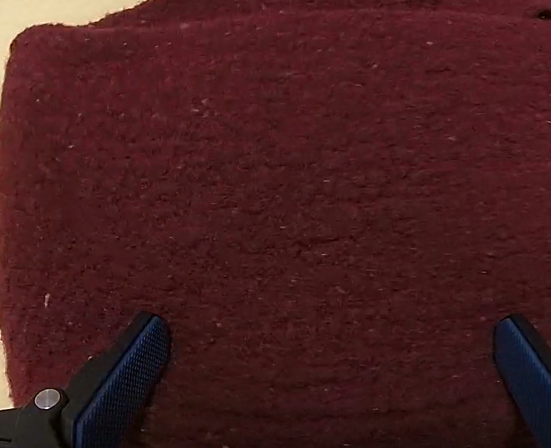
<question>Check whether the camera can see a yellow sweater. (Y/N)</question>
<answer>N</answer>
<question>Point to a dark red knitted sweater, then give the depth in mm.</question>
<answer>column 356, row 157, 119 millimeters</answer>
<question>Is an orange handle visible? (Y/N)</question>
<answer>N</answer>
